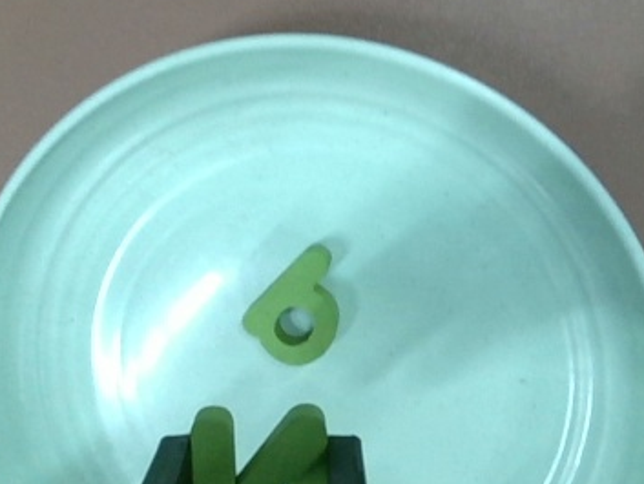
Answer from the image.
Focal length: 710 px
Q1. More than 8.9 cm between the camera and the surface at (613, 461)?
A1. yes

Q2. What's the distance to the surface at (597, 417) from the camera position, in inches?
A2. 7.7 in

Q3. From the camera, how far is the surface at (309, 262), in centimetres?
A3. 20.2 cm

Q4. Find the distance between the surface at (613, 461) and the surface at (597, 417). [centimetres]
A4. 1.2 cm

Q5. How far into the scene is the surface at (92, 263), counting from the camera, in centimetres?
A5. 21.2 cm

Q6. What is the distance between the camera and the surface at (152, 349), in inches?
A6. 8.6 in

